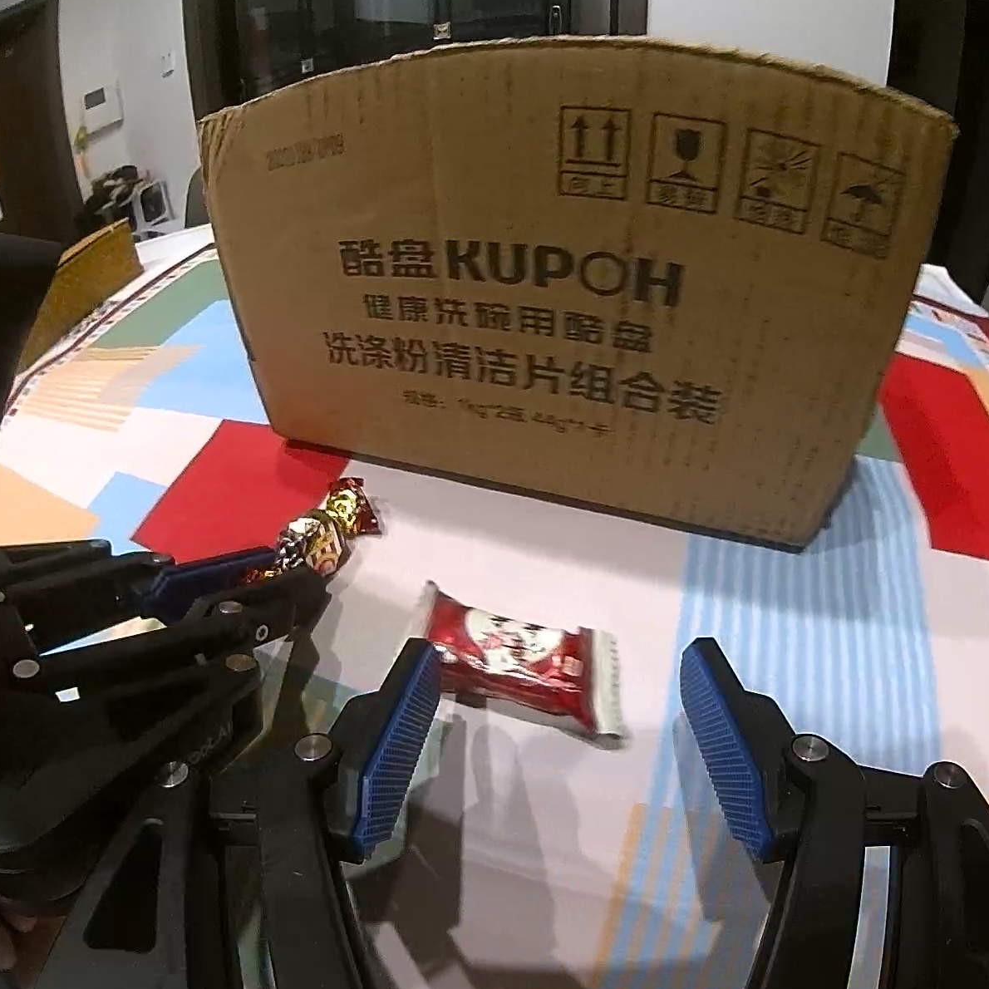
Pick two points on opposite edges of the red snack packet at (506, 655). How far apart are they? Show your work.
Real span ≈ 6.0 cm
Edge pixels: (415, 628), (619, 690)
Span in pixels = √((619 - 415)² + (690 - 628)²) = 213 px
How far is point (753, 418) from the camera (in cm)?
13.6
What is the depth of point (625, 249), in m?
0.112
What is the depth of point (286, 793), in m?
0.062
